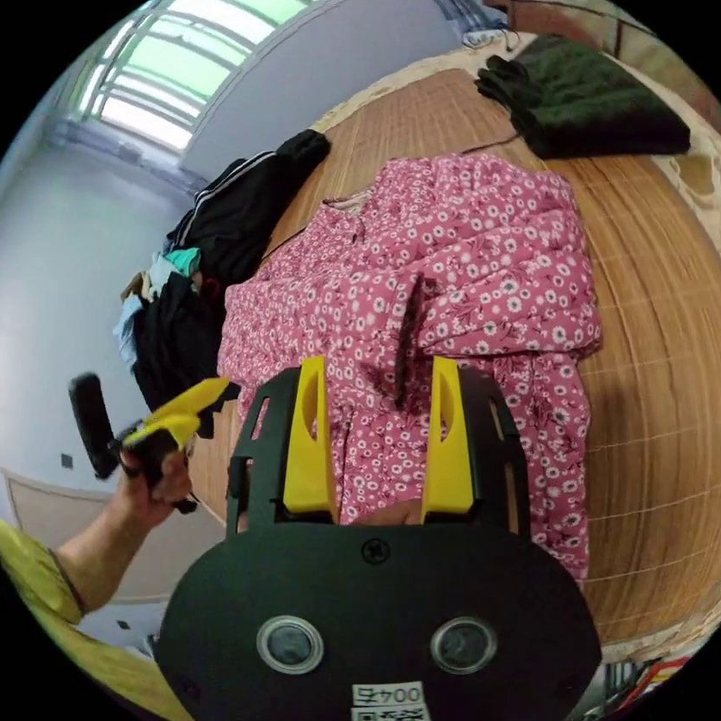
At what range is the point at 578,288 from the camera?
0.498 feet

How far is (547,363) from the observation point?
0.603 feet

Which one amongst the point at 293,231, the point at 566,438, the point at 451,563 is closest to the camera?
the point at 451,563

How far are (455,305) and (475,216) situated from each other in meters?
0.115

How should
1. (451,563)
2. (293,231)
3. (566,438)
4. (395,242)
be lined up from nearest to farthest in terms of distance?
1. (451,563)
2. (566,438)
3. (395,242)
4. (293,231)

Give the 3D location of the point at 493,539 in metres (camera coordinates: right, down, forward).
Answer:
(0.031, 0.042, 0.042)

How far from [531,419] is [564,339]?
3.14 inches

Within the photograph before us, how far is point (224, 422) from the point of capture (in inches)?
28.11

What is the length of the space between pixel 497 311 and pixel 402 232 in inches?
6.29

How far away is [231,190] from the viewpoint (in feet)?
2.241

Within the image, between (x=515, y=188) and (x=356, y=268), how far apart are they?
0.734ft

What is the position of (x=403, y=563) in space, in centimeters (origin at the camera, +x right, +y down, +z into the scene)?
(0.8, 4.4, 4.1)

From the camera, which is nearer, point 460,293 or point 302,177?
point 460,293

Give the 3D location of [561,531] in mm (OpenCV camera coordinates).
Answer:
(174, 150, 131)

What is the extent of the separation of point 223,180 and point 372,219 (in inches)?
27.10

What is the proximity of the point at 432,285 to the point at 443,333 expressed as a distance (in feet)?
0.199

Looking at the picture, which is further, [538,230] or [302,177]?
[302,177]

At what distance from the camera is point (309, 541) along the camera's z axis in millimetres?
46

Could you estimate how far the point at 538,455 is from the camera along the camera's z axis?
0.165m

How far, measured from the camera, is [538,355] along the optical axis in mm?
194

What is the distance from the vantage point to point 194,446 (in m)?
0.942

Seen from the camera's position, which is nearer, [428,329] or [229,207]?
[428,329]

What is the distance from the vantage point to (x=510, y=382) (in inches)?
7.84
